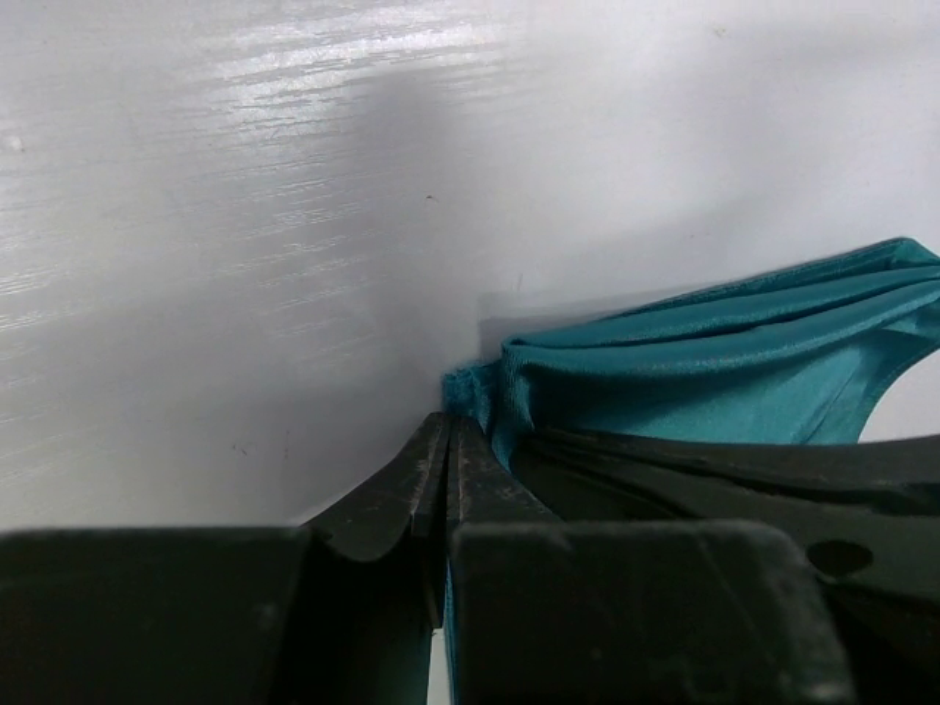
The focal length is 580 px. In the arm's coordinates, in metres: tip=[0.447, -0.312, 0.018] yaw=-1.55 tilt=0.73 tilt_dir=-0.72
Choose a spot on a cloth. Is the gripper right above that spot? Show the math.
Cloth: at (785, 356)
Going straight down, the gripper lands at: (445, 418)
Gap right in the picture ~ 0.120 m
Gap up in the picture ~ 0.001 m
Picture right, in the arm's axes = (cos(yaw), sin(yaw)) = (cos(-1.55), sin(-1.55)) = (0.021, -1.000)
Picture up, in the arm's axes = (-sin(yaw), cos(yaw)) = (1.000, 0.021)
Move = gap right * picture right + gap up * picture up = 0.120 * (0.021, -1.000) + 0.001 * (1.000, 0.021) = (0.004, -0.120) m
Target = tip + move = (0.447, -0.312) + (0.004, -0.120) = (0.451, -0.432) m
Distance to move = sqrt(0.004**2 + (-0.120)**2) = 0.120 m
Lined up (within 0.02 m)? 0.120 >= 0.02, so no
